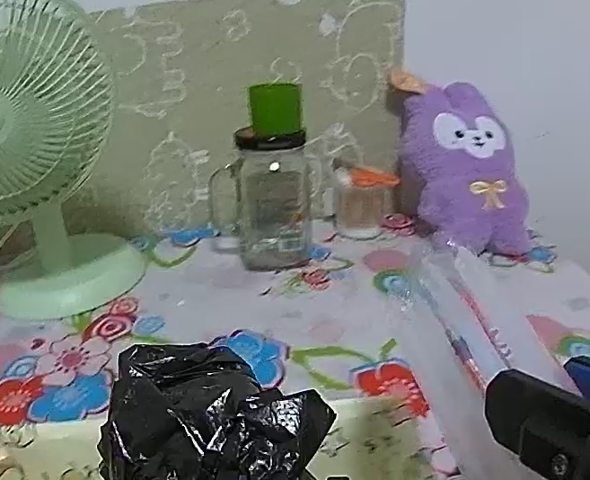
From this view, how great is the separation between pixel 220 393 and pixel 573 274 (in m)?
0.532

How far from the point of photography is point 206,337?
0.459 metres

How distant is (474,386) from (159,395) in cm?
8.8

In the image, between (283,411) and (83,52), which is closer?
(283,411)

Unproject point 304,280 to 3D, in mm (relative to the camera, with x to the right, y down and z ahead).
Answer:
(10, 40, 549)

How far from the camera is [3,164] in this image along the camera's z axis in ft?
1.312

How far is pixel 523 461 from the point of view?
0.340 ft

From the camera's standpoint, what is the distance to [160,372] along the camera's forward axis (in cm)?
15.2

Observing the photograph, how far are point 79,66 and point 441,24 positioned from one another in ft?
1.445

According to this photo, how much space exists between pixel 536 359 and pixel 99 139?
1.315ft

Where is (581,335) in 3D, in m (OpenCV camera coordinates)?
(0.260, 0.076, 0.447)

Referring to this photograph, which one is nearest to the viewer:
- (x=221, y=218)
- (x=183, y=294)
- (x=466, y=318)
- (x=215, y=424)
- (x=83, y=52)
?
(x=215, y=424)

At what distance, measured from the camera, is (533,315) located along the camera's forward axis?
18.88 inches

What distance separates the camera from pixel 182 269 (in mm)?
582

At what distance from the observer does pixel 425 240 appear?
2.095ft

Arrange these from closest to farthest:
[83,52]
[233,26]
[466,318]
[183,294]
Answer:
[466,318] → [83,52] → [183,294] → [233,26]

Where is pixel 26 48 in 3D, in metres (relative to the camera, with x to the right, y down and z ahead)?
(-0.202, -0.156, 0.375)

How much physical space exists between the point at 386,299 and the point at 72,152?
0.309m

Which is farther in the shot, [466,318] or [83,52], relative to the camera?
[83,52]

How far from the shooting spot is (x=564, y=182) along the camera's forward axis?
750 millimetres

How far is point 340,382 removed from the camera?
0.395 metres

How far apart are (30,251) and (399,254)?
41.9cm

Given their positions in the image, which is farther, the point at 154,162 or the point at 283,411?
the point at 154,162
